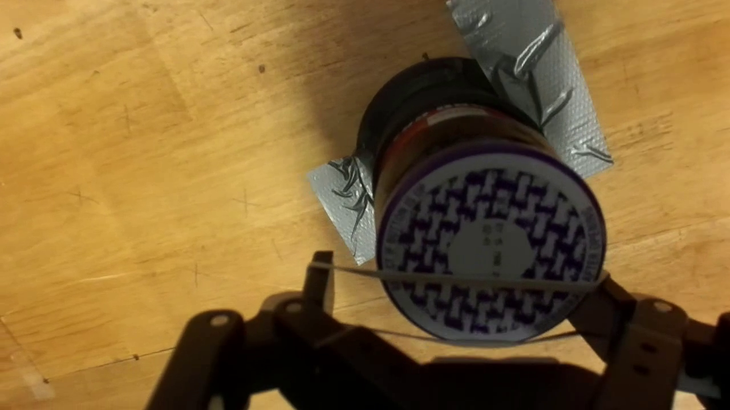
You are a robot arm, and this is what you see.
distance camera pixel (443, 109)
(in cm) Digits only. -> 16.4
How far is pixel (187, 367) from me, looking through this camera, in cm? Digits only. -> 9.1
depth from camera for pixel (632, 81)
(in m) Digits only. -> 0.229
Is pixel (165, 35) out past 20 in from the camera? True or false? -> false
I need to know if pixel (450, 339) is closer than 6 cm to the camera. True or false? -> false
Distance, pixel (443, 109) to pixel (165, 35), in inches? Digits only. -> 6.8
